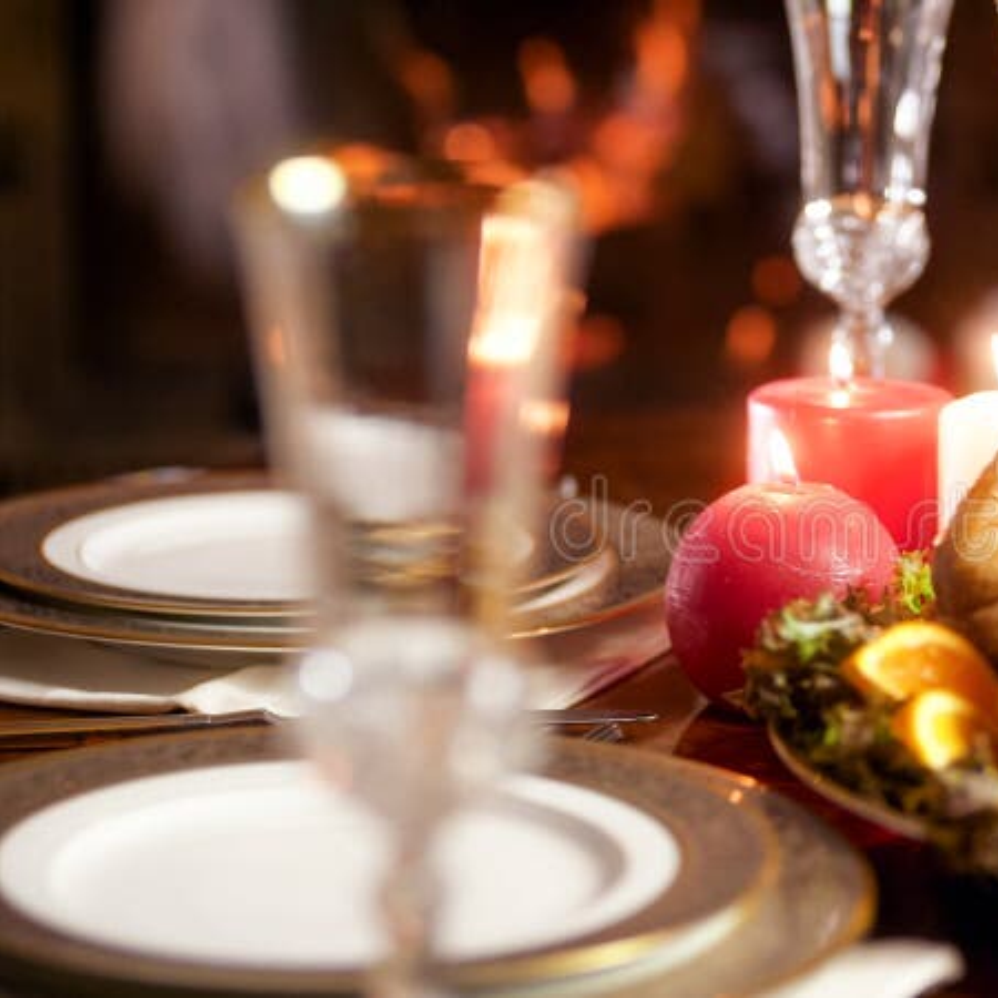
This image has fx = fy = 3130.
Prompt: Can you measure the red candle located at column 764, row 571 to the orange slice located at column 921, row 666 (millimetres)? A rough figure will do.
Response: About 114 mm

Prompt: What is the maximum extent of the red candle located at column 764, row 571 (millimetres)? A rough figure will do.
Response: About 76 mm

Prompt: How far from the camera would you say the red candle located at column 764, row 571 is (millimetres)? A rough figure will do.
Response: About 1010 mm

